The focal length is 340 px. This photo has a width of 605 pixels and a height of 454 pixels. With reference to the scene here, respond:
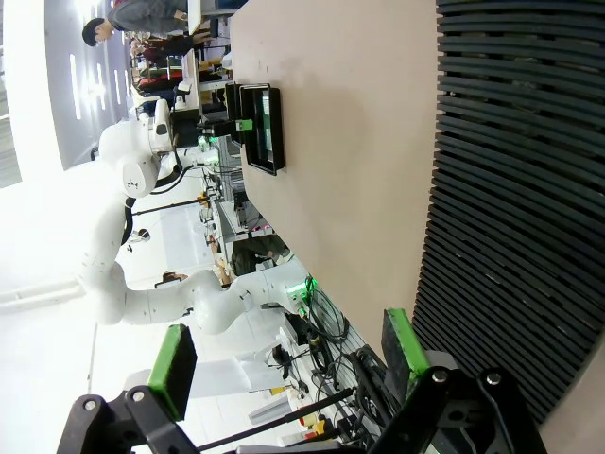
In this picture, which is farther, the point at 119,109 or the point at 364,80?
the point at 119,109

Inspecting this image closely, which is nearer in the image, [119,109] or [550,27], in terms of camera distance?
[550,27]

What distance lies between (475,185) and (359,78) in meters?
0.211

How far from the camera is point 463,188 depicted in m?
0.244

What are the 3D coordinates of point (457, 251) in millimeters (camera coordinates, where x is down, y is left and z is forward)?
(14, -128, 265)

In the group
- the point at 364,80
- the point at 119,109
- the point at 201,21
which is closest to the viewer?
the point at 364,80

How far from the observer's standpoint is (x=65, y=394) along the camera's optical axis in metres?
2.434

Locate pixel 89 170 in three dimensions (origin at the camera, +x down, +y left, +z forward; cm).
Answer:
(-71.3, 242.4, 330.3)

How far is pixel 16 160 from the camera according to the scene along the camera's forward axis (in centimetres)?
289.7

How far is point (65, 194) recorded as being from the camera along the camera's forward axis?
3239mm

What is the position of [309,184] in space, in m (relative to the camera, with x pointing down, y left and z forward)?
(-0.085, -0.011, 0.593)

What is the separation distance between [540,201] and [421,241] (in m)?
0.164

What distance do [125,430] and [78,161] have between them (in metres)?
4.793

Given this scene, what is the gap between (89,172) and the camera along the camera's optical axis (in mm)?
3305

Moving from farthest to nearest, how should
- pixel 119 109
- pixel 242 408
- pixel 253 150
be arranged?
pixel 119 109 > pixel 242 408 > pixel 253 150

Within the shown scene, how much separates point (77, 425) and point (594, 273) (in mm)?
258

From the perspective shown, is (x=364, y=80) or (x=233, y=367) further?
(x=233, y=367)

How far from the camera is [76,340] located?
3.040 m

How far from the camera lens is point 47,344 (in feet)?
9.509

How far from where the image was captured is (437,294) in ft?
0.987

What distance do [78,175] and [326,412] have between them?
3.629 m

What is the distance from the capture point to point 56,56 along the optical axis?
288.7 centimetres

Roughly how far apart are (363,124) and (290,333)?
3.532 feet
